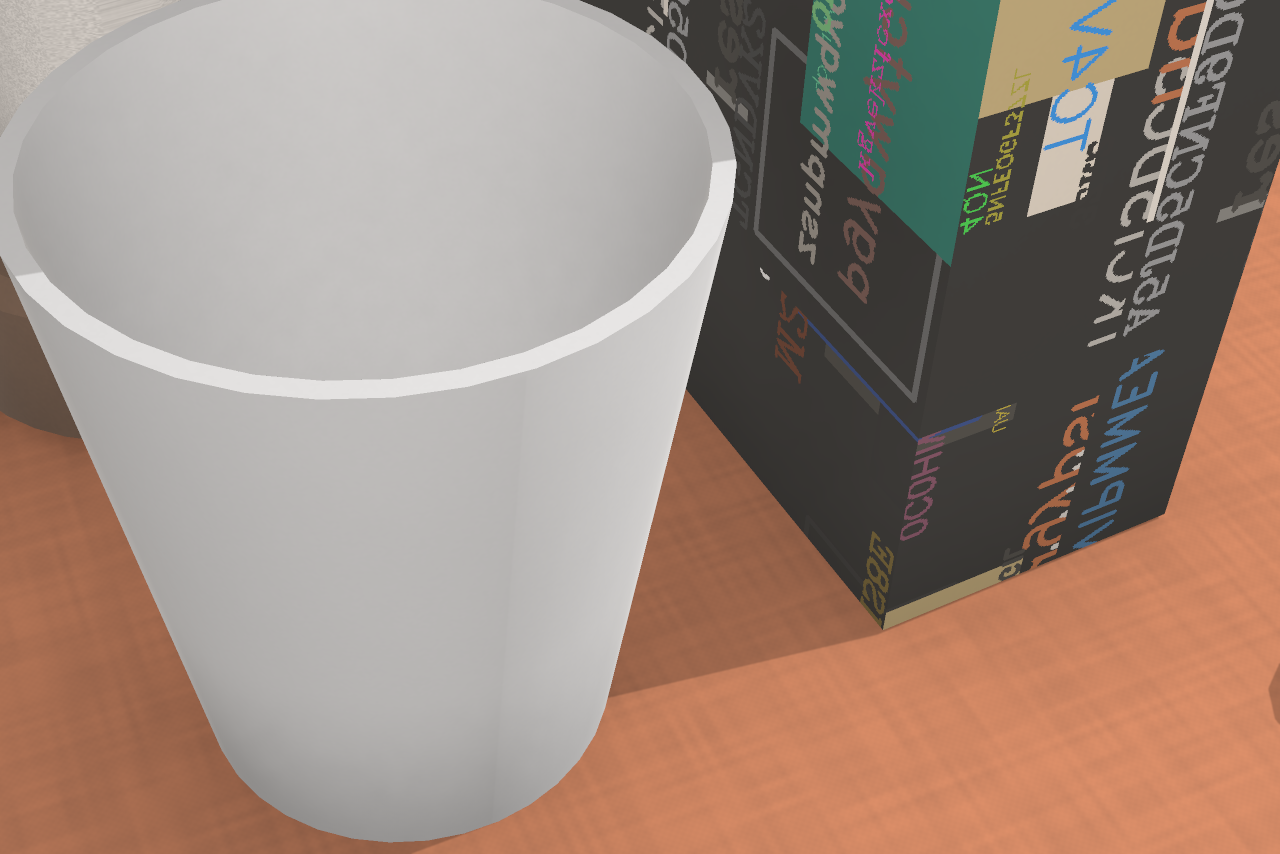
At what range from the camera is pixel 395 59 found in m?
0.268

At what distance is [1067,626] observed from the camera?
1.023 feet

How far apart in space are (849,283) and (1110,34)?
5.8 centimetres

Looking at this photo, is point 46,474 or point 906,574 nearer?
point 906,574

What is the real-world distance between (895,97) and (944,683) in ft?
0.328

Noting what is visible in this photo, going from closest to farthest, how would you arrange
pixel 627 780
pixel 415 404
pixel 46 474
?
pixel 415 404 → pixel 627 780 → pixel 46 474

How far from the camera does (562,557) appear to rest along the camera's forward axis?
234 millimetres

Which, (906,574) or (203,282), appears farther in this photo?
(906,574)

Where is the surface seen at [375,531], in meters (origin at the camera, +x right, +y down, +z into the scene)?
(-0.031, 0.012, 0.216)

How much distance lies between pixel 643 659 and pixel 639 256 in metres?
0.074

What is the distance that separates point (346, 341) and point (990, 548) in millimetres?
111

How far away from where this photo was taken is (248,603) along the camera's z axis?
231 millimetres

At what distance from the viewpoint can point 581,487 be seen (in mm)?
225

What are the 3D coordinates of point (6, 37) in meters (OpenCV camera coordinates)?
(-0.101, -0.062, 0.294)

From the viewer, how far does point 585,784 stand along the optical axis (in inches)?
11.23

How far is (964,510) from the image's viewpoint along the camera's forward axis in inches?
11.72

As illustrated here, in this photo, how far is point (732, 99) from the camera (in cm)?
29.9
